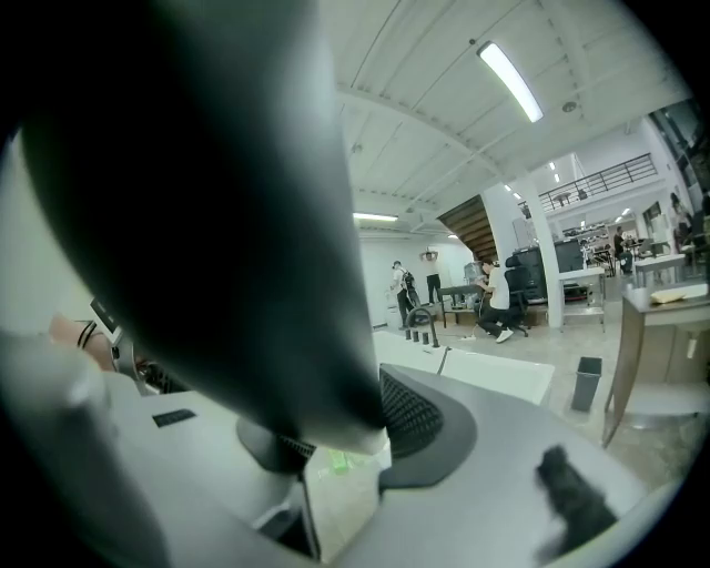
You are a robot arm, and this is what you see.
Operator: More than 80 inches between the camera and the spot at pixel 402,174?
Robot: Yes
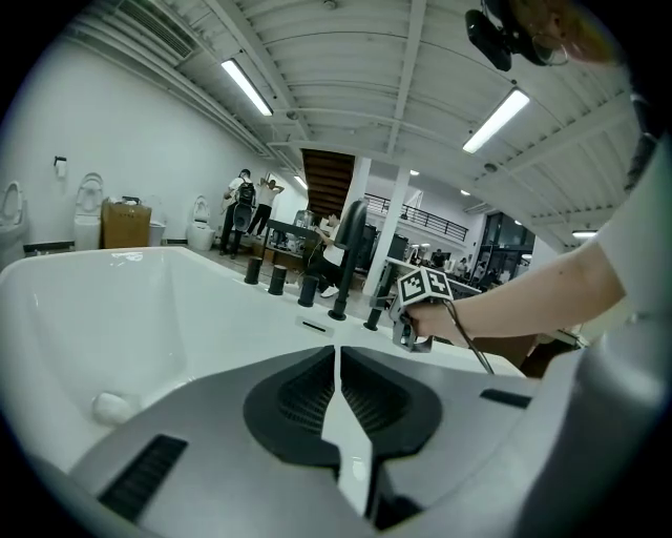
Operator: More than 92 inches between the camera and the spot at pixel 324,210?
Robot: Yes
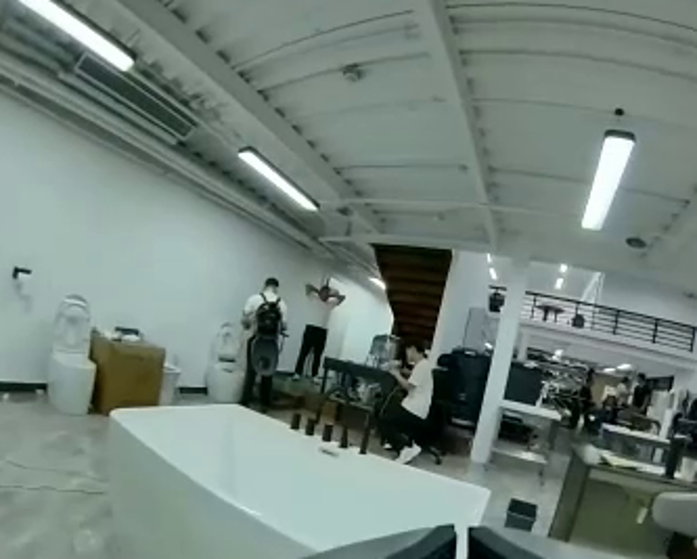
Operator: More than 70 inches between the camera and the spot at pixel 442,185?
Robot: Yes
